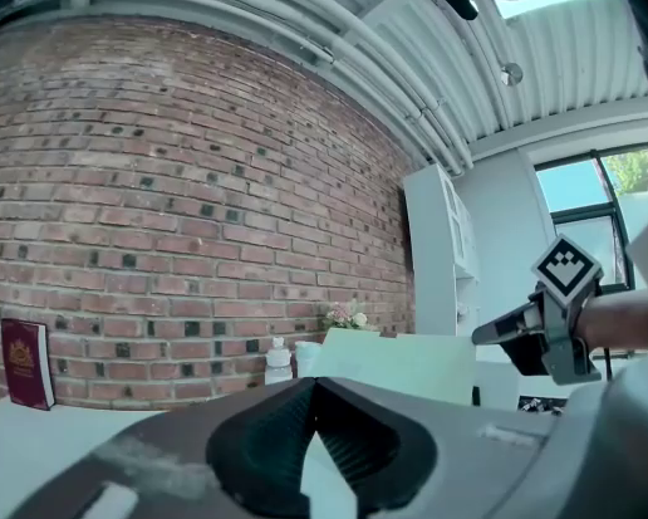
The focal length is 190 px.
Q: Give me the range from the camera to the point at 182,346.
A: 16 in
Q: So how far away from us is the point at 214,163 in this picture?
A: 21 in
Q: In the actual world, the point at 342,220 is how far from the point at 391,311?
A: 22 in
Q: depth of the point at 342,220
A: 34 in
